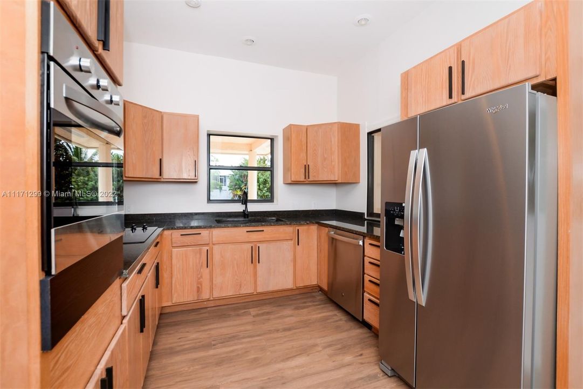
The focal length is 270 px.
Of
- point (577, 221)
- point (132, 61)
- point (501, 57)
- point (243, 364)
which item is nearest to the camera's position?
point (577, 221)

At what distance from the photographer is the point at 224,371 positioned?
6.51 feet

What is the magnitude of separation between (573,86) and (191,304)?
341 cm

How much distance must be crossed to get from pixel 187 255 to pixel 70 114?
2433 mm

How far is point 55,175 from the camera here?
627mm

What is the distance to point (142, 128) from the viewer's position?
9.43 feet

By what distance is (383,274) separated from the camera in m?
2.00

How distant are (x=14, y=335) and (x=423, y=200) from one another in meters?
1.72

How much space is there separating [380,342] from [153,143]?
9.43ft

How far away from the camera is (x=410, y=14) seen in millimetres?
2689

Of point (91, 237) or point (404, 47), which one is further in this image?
point (404, 47)

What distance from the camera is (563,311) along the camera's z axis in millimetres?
1202

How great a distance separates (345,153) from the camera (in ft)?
11.8

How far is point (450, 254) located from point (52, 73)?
5.69ft

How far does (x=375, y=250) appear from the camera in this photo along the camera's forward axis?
2.40 metres

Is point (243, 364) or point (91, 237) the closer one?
point (91, 237)

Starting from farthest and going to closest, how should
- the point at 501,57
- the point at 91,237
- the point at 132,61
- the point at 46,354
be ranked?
the point at 132,61 > the point at 501,57 > the point at 91,237 > the point at 46,354

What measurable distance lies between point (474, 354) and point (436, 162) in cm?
100

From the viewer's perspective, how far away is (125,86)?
3193 mm

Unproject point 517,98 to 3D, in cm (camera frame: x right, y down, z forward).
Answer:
(99, -42, 119)

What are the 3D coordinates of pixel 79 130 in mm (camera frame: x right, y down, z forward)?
(-580, -175, 749)

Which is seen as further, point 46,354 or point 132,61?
point 132,61

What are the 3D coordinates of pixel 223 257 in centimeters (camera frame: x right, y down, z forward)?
(-76, 70, 304)
